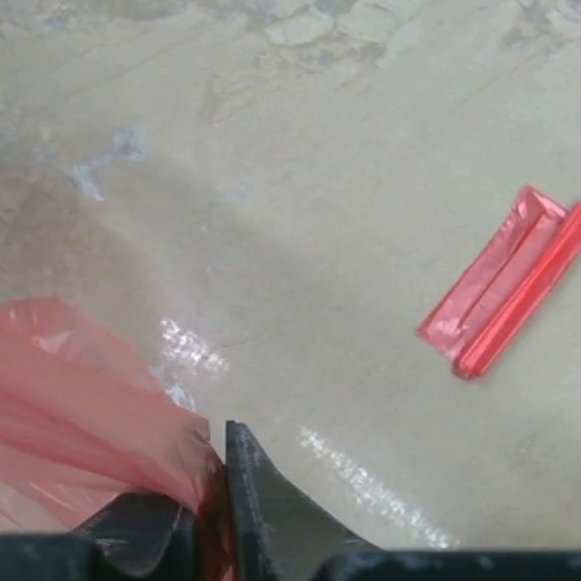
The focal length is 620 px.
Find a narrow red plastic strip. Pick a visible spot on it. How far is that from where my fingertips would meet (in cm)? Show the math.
Where the fingertips would meet: pixel (216, 435), depth ~ 14.9 cm
Narrow red plastic strip: pixel (541, 239), depth ~ 34.9 cm
Forward = object depth - fingertip depth = 34.9 - 14.9 = 20.0 cm
Right of the fingertips ~ 18.4 cm
Down from the fingertips ~ -8.8 cm
Straight-line distance = sqrt(forward**2 + right**2 + down**2) = sqrt(20.0**2 + 18.4**2 + (-8.8)**2) = 28.6 cm
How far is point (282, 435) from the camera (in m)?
0.347
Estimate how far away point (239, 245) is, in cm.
37.5
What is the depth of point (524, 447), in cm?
32.9
